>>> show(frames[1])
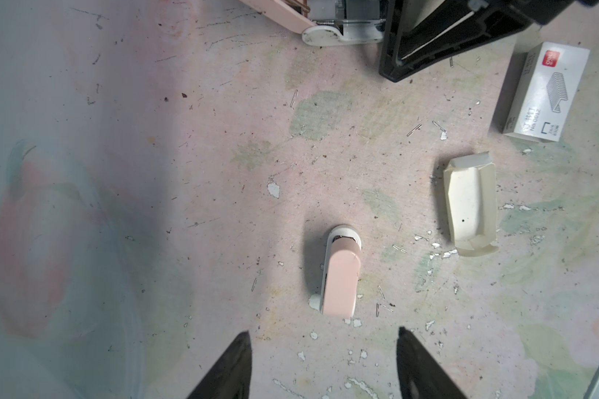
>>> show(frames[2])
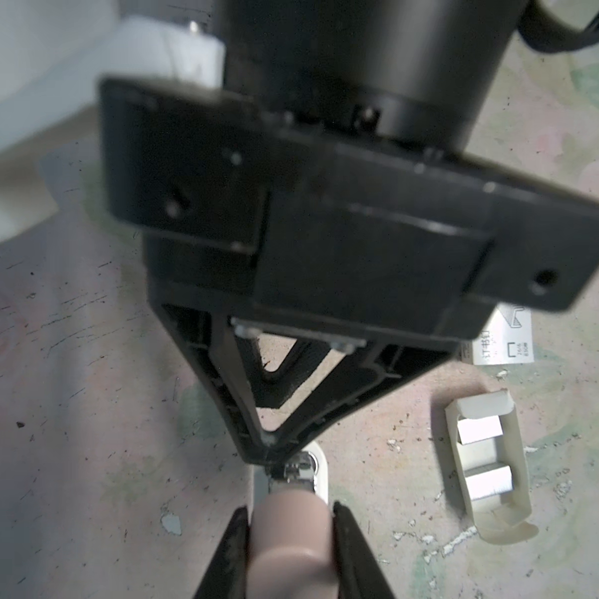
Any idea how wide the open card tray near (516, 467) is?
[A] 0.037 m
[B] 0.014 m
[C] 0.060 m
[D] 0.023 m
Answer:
A
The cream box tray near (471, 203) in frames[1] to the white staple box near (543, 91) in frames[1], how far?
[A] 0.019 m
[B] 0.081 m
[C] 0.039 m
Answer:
B
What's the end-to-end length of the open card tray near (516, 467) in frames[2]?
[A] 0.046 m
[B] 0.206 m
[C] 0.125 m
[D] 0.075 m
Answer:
D
